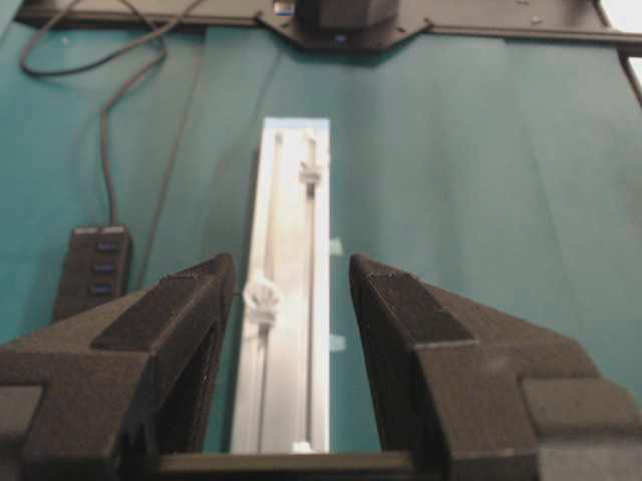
[INFO] the spot at pixel (152, 255) camera distance (cm): 51.7
[INFO] depth offset the spot at pixel (396, 54) relative to the spot at pixel (246, 194) (cm): 14.3
[INFO] farther item, the spot at pixel (635, 146) vs the spot at pixel (316, 260): spot at pixel (635, 146)
